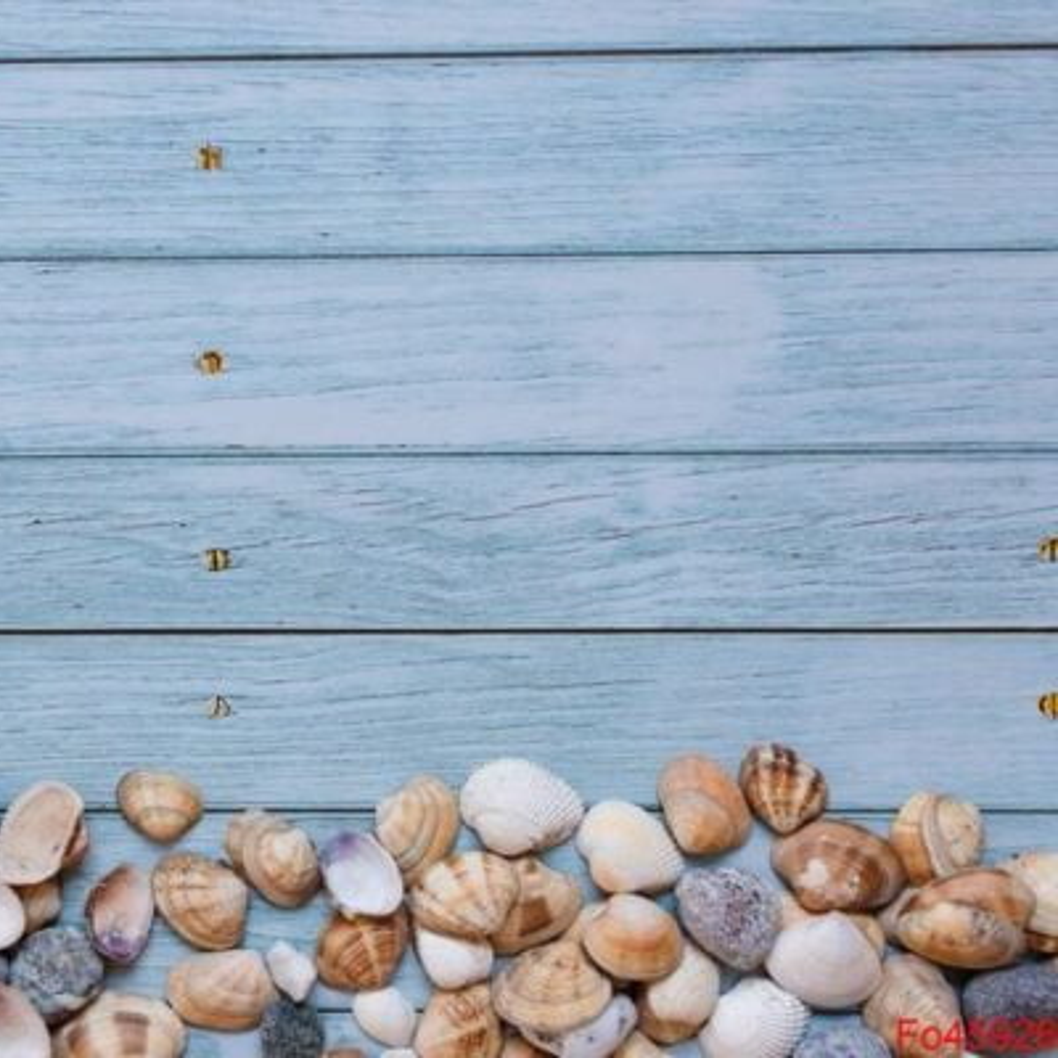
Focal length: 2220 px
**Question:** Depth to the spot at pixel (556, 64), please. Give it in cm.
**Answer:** 54.0 cm or so.

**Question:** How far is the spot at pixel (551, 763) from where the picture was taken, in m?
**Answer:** Approximately 0.553 m.

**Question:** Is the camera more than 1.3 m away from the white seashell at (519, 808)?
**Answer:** no

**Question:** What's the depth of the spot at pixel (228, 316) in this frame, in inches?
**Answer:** Maybe 21.5 in.

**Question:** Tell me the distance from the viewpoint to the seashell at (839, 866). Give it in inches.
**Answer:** 21.3 in, roughly.

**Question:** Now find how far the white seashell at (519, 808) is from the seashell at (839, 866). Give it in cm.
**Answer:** I'd say 7.9 cm.

